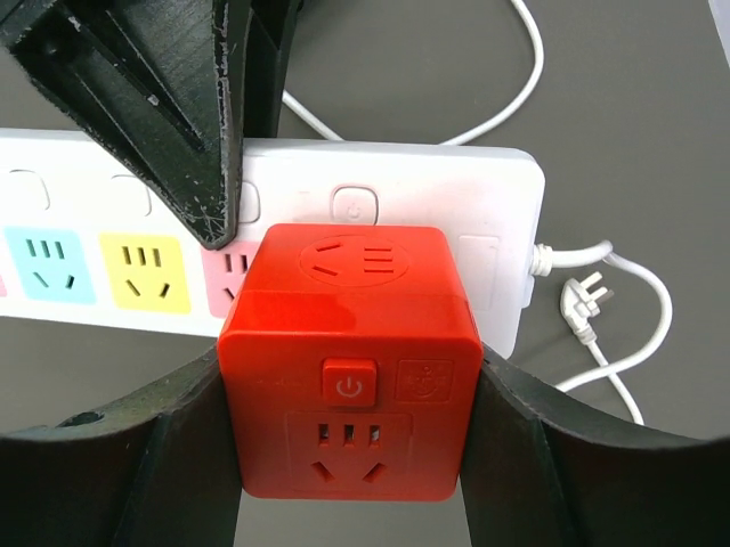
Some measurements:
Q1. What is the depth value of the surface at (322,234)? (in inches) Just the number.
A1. 5.4

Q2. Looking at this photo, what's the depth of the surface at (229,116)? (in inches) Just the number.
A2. 5.3

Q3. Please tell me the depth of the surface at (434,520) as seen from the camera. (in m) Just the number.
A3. 0.327

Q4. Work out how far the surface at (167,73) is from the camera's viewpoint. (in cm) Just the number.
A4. 12.9

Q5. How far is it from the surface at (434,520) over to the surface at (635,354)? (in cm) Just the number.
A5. 20.7

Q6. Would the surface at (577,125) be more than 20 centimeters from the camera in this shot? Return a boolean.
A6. True

